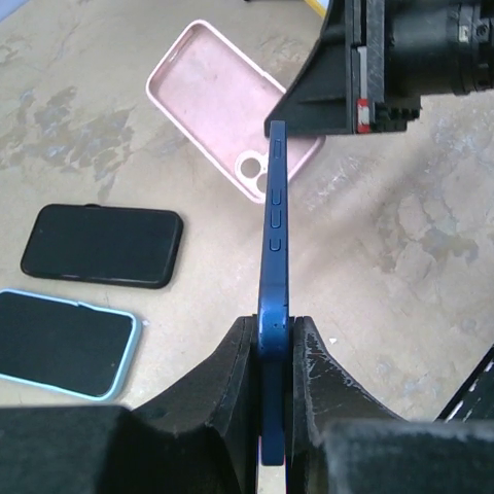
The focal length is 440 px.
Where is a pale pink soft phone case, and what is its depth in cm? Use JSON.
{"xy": [213, 92], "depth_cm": 33.9}
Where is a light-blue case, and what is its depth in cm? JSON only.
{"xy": [112, 391], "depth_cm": 35.6}
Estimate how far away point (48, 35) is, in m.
0.548
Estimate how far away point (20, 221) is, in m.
0.445
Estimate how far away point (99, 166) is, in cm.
45.9
